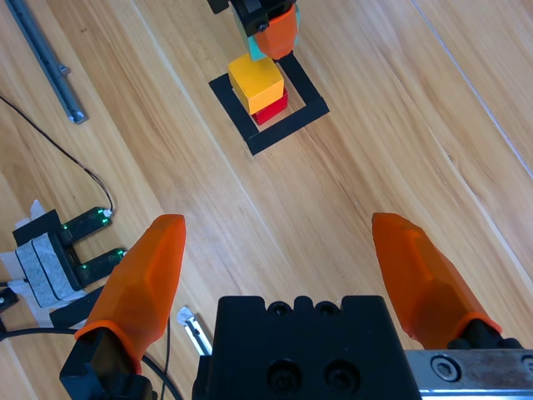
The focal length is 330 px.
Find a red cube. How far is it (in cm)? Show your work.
Pixel: (280, 104)
Opposite edges: (256, 122), (287, 95)
Size in pixels = sqrt((287 - 256)^2 + (122 - 95)^2) = 41 px
Actual size ≈ 4.4 cm
Depth = focal length * actual size / size in pixels = 330 * 4.4 / 41 = 35.4 cm
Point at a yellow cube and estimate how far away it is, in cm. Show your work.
Pixel: (256, 81)
Opposite edges: (242, 56), (270, 104)
Size in pixels = sqrt((270 - 242)^2 + (104 - 56)^2) = 56 px
Actual size ≈ 5.1 cm
Depth = focal length * actual size / size in pixels = 330 * 5.1 / 56 = 30.1 cm
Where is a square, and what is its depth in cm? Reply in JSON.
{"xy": [258, 141], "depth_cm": 37.4}
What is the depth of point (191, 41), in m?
0.39
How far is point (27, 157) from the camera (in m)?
0.38
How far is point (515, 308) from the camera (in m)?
0.35
